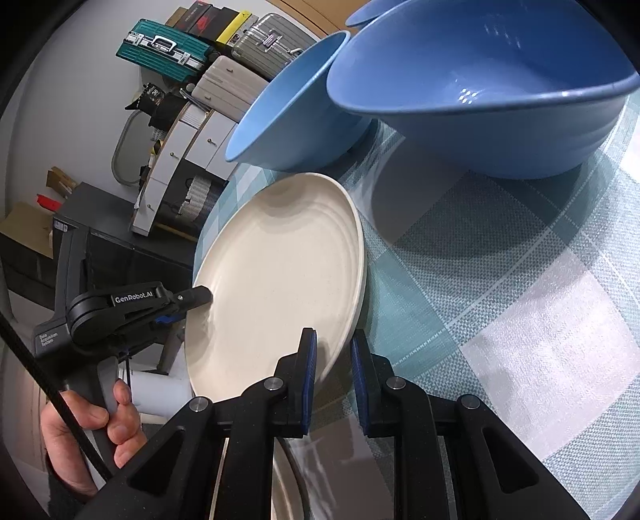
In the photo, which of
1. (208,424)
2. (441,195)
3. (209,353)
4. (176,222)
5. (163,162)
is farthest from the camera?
(176,222)

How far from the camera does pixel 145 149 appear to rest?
120.1 cm

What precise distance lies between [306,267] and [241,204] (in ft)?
0.841

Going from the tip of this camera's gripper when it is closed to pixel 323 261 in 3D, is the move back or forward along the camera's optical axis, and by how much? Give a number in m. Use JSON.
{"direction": "forward", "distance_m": 0.035}

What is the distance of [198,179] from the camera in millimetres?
1317

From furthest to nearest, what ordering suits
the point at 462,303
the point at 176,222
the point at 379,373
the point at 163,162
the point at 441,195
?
1. the point at 176,222
2. the point at 163,162
3. the point at 441,195
4. the point at 462,303
5. the point at 379,373

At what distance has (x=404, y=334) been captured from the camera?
12.6 centimetres

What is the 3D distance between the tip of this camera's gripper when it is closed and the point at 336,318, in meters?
0.018

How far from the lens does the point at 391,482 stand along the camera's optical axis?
9.7 centimetres

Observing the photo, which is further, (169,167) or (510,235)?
(169,167)

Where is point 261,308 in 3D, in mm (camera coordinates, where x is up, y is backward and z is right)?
(-25, -188, -55)

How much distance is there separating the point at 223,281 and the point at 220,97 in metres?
1.271

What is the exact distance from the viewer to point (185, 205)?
127.4 centimetres

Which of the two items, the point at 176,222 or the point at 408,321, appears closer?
the point at 408,321

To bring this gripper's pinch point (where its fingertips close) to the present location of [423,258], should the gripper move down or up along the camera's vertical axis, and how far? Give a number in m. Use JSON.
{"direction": "up", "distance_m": 0.047}

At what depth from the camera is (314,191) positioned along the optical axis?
18.1 cm

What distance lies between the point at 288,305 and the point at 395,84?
16.2cm

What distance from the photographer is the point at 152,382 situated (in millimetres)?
535

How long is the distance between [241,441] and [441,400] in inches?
2.55

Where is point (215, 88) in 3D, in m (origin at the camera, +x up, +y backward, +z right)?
(0.970, -0.879, -0.599)

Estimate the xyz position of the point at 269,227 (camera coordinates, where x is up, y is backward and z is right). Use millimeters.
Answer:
(44, -212, -55)

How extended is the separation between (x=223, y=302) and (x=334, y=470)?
0.569 ft

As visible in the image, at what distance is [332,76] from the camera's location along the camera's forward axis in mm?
94

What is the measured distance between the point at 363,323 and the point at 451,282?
58 mm

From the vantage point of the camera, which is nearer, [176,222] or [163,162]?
[163,162]

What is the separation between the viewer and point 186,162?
1253 mm

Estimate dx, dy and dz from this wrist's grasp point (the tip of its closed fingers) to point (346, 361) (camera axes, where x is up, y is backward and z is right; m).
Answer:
(-0.015, -0.015, 0.008)
